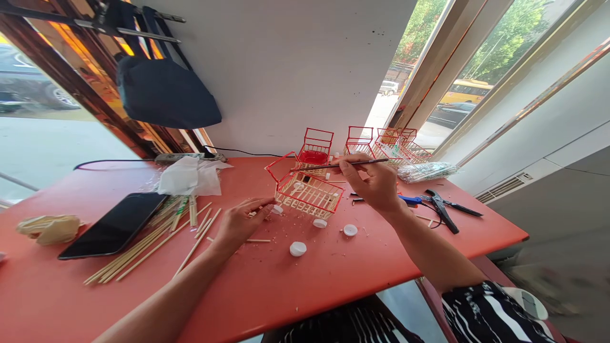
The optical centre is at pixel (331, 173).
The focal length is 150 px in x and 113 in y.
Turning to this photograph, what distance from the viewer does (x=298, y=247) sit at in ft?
0.992

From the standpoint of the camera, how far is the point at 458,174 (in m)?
0.631

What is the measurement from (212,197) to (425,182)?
0.709 meters

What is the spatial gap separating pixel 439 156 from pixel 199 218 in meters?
1.484

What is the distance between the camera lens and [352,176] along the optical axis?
222 mm

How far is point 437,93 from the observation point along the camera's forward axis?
0.602 metres

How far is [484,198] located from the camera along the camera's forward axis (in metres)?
0.578

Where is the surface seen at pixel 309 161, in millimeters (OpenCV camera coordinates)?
(-80, -59, 554)

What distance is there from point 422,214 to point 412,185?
0.161 m

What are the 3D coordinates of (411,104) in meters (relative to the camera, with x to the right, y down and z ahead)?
(0.384, -0.442, 0.735)

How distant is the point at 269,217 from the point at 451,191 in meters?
0.633

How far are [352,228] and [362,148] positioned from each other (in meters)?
0.412

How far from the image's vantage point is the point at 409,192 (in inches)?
20.87

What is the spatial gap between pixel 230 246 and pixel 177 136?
0.512m

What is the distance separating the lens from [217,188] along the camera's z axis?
0.400 metres

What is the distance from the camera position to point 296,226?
0.360 m

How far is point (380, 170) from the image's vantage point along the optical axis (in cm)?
21.0

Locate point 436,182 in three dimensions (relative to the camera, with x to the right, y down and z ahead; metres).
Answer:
(0.416, 0.047, 0.604)
